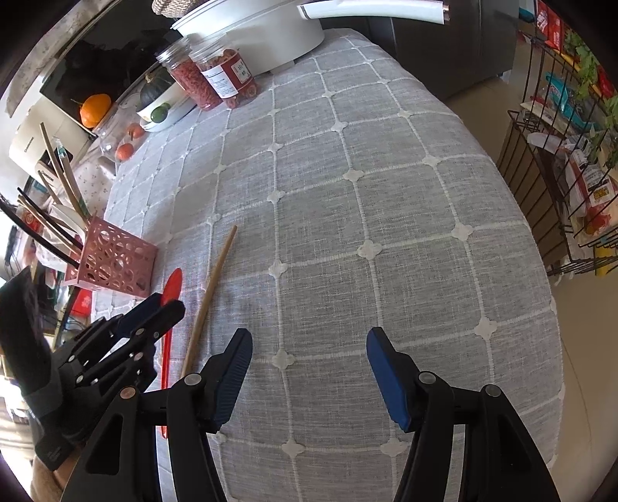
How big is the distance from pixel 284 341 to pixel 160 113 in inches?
15.35

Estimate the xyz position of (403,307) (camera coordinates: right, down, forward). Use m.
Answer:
(0.061, 0.023, 0.147)

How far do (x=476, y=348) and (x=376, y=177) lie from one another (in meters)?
0.150

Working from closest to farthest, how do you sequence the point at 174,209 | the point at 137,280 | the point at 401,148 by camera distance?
the point at 401,148, the point at 137,280, the point at 174,209

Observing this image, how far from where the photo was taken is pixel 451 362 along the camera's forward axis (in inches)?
4.91

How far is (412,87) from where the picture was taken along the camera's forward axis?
0.193 metres

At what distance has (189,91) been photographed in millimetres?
264

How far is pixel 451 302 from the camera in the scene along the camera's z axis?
13.6 centimetres

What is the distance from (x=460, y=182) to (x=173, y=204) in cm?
31.3

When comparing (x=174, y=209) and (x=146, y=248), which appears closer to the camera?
(x=146, y=248)

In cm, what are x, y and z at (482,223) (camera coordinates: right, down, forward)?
(12.7, -3.6, 14.1)

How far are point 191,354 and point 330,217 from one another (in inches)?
6.76

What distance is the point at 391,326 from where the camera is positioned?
0.146 metres

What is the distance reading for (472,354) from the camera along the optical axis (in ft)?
0.396

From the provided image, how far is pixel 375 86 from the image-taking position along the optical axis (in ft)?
0.690

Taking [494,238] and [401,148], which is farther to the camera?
[401,148]

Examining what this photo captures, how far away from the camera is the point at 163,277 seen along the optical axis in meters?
0.229
